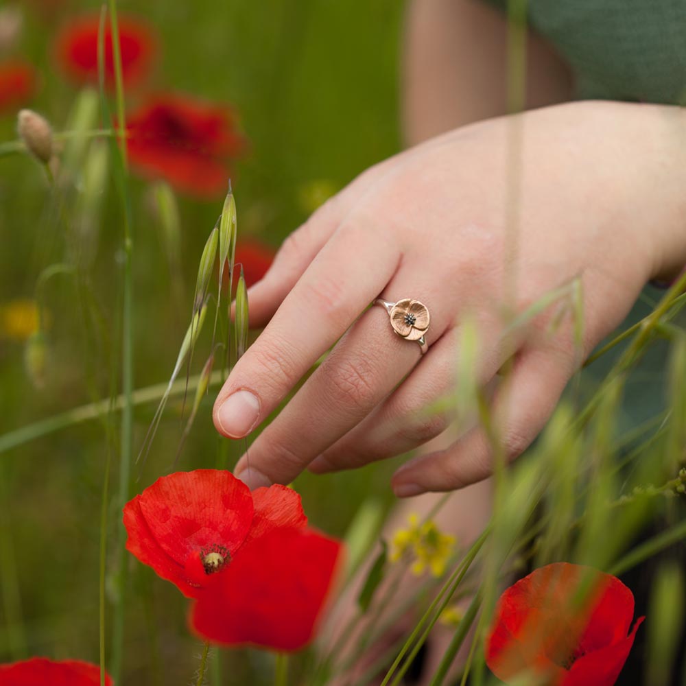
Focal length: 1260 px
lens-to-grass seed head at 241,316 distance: 15 inches
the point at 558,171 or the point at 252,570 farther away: the point at 558,171
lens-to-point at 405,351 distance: 17 inches
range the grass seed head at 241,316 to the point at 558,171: 6 inches
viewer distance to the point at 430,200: 18 inches
